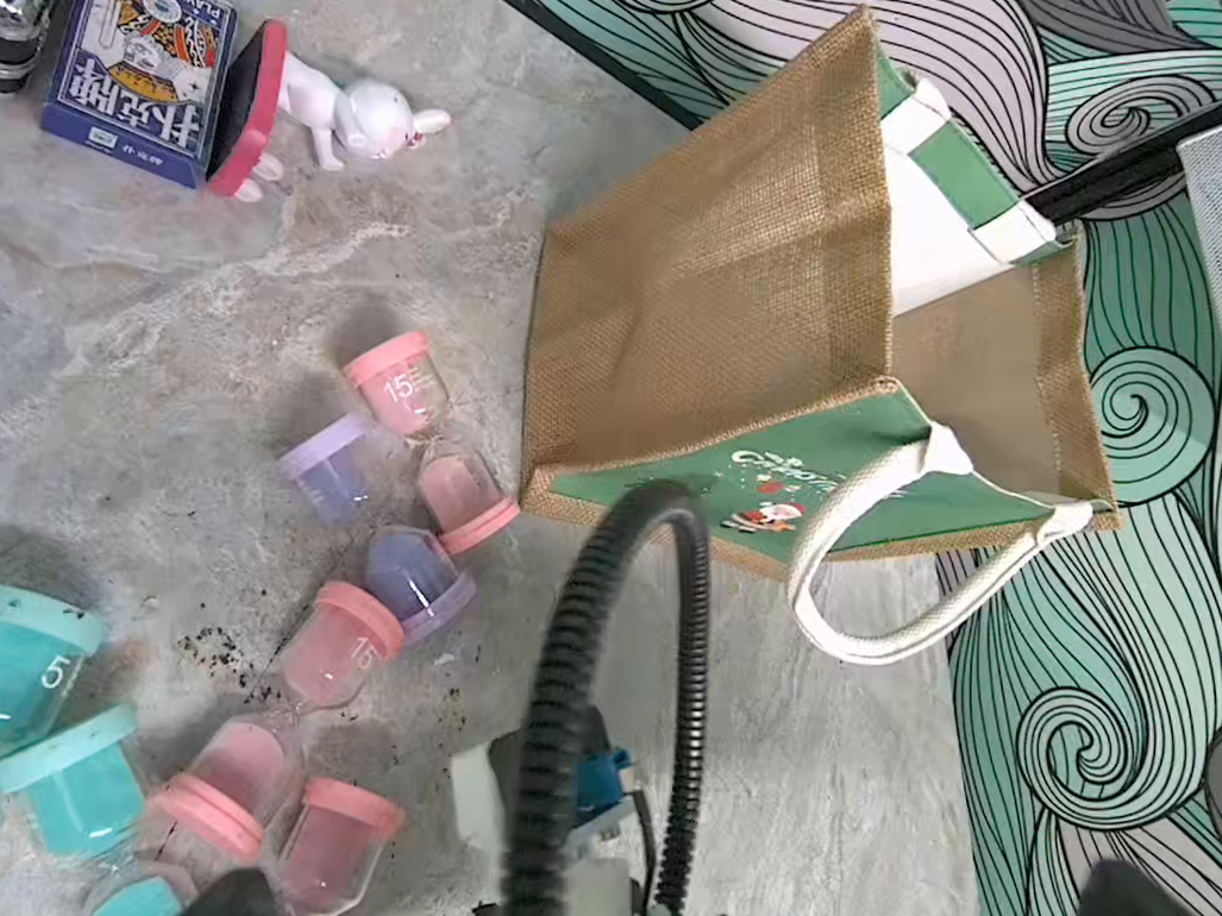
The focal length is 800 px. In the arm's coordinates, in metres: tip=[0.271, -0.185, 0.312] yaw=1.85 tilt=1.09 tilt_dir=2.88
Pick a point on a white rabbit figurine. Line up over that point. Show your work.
White rabbit figurine: pixel (352, 117)
Going straight down, the gripper lands at: (111, 825)
Offset right in the picture ≈ 0.031 m
Offset up in the picture ≈ 0.304 m
Picture right, in the arm's axes = (cos(yaw), sin(yaw)) = (cos(1.85), sin(1.85)) = (-0.276, 0.961)
Picture up, in the arm's axes = (-sin(yaw), cos(yaw)) = (-0.961, -0.276)
Move = offset right · picture right + offset up · picture up = 0.031 · (-0.276, 0.961) + 0.304 · (-0.961, -0.276) = (-0.301, -0.054) m
Goal = tip + move = (0.271, -0.185) + (-0.301, -0.054) = (-0.030, -0.239) m
Distance to move = √((-0.301)² + (-0.054)²) = 0.306 m
Lined up before the move (within 0.02 m)? 0.306 ≥ 0.02, so no
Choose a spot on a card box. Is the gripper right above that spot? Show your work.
Card box: pixel (138, 61)
Going straight down, the gripper lands at: (111, 825)
Offset right in the picture ≈ -0.056 m (measured parallel to the ground, though from here the point appears right of the landing spot)
Offset up in the picture ≈ 0.289 m
Picture right, in the arm's axes = (cos(yaw), sin(yaw)) = (cos(1.85), sin(1.85)) = (-0.276, 0.961)
Picture up, in the arm's axes = (-sin(yaw), cos(yaw)) = (-0.961, -0.276)
Move = offset right · picture right + offset up · picture up = -0.056 · (-0.276, 0.961) + 0.289 · (-0.961, -0.276) = (-0.262, -0.134) m
Goal = tip + move = (0.271, -0.185) + (-0.262, -0.134) = (0.009, -0.319) m
Distance to move = √((-0.262)² + (-0.134)²) = 0.294 m
Lined up (within 0.02 m)? 0.294 ≥ 0.02, so no
